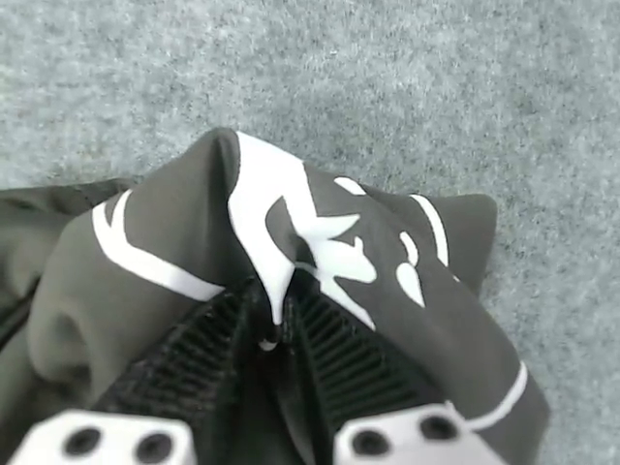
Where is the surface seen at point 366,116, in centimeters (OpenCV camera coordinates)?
(2.2, -3.9, 15.7)

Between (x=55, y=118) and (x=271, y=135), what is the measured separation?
7.0 cm

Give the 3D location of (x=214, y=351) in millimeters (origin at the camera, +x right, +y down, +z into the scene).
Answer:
(-20, 28, 99)

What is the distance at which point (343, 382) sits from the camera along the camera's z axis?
0.298 ft

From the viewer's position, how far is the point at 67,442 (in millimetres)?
71

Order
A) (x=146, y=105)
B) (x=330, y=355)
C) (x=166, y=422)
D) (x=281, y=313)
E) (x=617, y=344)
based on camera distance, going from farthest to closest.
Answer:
1. (x=617, y=344)
2. (x=146, y=105)
3. (x=281, y=313)
4. (x=330, y=355)
5. (x=166, y=422)

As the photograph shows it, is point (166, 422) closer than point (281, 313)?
Yes

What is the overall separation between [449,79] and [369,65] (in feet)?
0.100

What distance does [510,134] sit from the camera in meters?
0.165

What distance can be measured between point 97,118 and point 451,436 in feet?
0.448

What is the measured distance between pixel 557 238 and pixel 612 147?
0.042 m

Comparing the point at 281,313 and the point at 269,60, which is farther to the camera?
the point at 269,60

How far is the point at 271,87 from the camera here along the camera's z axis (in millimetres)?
151

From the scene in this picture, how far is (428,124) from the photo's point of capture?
0.526 ft

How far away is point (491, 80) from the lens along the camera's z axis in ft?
0.535

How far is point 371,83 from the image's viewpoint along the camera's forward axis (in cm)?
15.7

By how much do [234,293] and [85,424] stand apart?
2.08 inches

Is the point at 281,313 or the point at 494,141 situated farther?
the point at 494,141

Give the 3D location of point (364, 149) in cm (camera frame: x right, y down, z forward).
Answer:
(2.2, -2.7, 15.7)

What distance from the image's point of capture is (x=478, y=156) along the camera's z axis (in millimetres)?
163

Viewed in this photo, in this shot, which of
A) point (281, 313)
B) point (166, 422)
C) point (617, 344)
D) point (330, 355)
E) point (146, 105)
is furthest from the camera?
point (617, 344)

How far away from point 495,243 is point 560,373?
5.7cm

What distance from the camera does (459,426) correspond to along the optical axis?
7.6 centimetres
